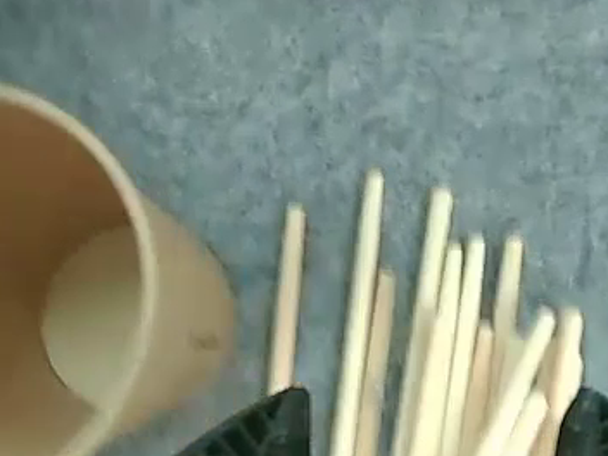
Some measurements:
Q: Depth reading at the spot at pixel <85, 104>? Use a full sentence.
A: From the viewpoint of this photo, the spot at pixel <85, 104> is 23.9 centimeters away.
Q: How far would I have to move to get from the spot at pixel <301, 21> to the spot at pixel <448, 23> in a straight line? Use a full sentence.
A: A straight line from the spot at pixel <301, 21> to the spot at pixel <448, 23> would be 4.2 centimeters long.
Q: From this vantage point, how far off is the spot at pixel <472, 244>? Use a full sentence.
A: The photo places the spot at pixel <472, 244> at a depth of 20.8 centimeters.
Q: I'd like the distance from the camera to the spot at pixel <437, 306>. Use a full sentence.
A: Relative to the camera, the spot at pixel <437, 306> sits at a depth of 20.7 centimeters.
Q: which is nearer, the spot at pixel <16, 197> or the spot at pixel <448, 23>
Use a full sentence.
A: The spot at pixel <16, 197> and the spot at pixel <448, 23> differ in depth, and the closer of them is the spot at pixel <16, 197>.
Q: Range to the spot at pixel <301, 21>? Use a full sentence.
A: The spot at pixel <301, 21> has a depth from the camera of 23.1 centimeters.
